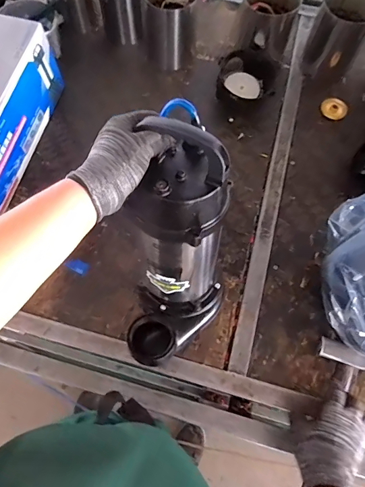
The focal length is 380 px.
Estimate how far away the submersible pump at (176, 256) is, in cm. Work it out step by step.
Endpoints: (175, 118), (154, 366)
Actual size ~ 33.7 cm
Apparent size = sqrt((175 - 154)**2 + (366 - 118)**2) = 249 px
Distance = focal length * actual size / apparent size = 380 * 33.7 / 249 = 51.4 cm
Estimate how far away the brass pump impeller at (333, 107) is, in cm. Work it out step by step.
Endpoints: (319, 109), (348, 109)
Actual size ~ 6.7 cm
Apparent size = 348 - 319 = 29 px
Distance = focal length * actual size / apparent size = 380 * 6.7 / 29 = 87.8 cm
